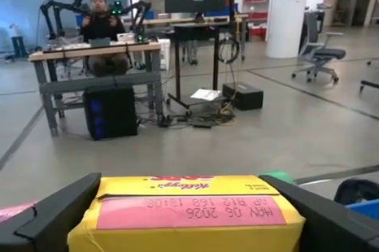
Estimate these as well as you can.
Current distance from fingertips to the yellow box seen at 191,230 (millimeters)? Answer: 35 millimeters
